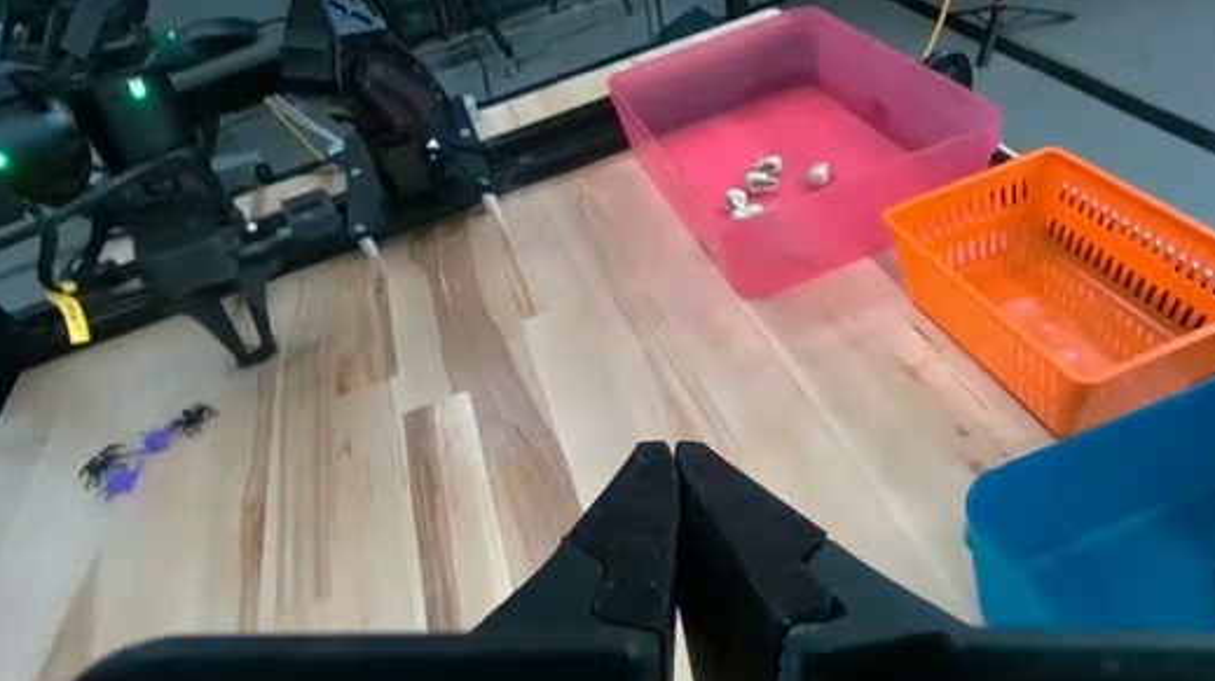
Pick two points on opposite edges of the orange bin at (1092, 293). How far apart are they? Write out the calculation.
Actual size ≈ 12.3 cm
Edges: (988, 368), (1148, 197)
Size in the image = √((1148 − 988)² + (368 − 197)²) = 234 px
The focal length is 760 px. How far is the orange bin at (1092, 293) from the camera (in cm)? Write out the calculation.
Depth = focal length × actual size / size in the image = 760 × 12.3 / 234 = 39.9 cm
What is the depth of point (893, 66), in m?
0.539
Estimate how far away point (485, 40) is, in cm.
335.2
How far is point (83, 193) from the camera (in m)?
0.444
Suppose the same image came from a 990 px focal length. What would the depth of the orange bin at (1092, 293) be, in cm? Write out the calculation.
Depth = focal length × actual size / size in the image = 990 × 12.3 / 234 = 52.0 cm
